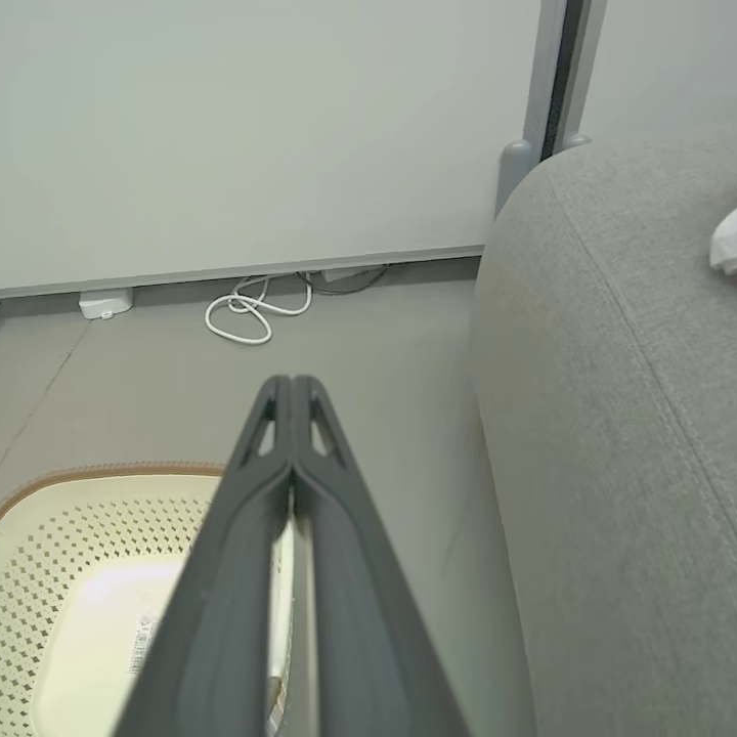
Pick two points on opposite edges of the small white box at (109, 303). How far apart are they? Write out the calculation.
Physical size ≈ 9.5 cm
Edge pixels: (80, 306), (132, 302)
Size in pixels = √((132 − 80)² + (306 − 302)²) = 52 px
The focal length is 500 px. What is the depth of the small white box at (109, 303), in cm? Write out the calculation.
Distance from the camera = focal length × physical size ÷ size in pixels = 500 × 9.5 ÷ 52 = 91.3 cm
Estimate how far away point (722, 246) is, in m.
0.247
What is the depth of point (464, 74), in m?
0.629
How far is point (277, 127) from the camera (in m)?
0.689
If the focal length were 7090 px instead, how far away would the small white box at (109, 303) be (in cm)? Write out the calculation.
Distance from the camera = focal length × physical size ÷ size in pixels = 7090 × 9.5 ÷ 52 = 1295.3 cm
